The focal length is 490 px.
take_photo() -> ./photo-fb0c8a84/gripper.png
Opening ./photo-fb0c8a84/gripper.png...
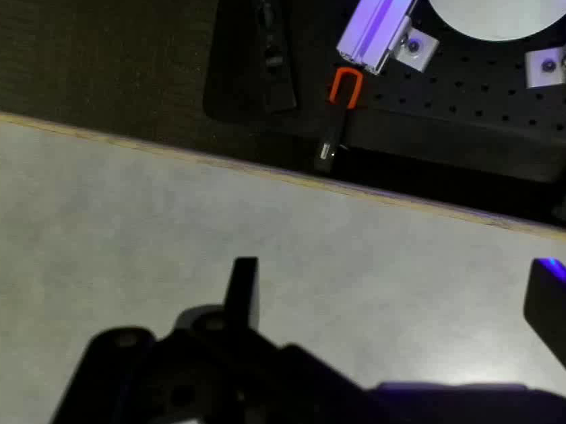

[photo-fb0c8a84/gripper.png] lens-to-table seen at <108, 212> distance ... 61.3 centimetres
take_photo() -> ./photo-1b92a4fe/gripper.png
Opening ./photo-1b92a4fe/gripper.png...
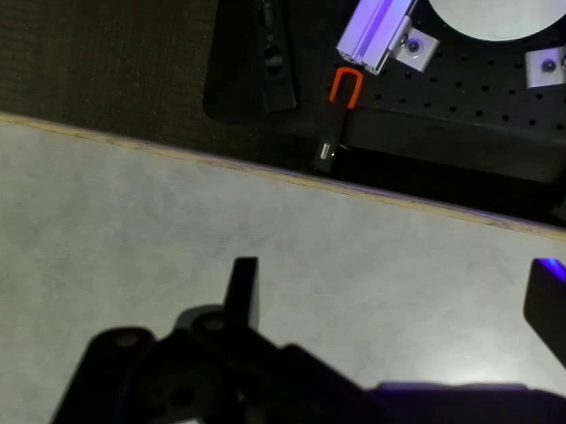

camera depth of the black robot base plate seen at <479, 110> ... 49.5 centimetres
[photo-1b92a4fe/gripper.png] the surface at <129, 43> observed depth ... 148.1 centimetres
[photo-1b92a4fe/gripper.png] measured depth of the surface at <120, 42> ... 148.8 centimetres
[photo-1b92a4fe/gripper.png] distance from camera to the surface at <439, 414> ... 8.8 centimetres
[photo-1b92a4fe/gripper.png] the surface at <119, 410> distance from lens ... 8.8 centimetres
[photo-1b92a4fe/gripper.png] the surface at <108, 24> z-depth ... 149.6 centimetres
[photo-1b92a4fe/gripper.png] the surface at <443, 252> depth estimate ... 50.4 centimetres
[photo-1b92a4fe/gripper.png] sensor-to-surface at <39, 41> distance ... 156.9 centimetres
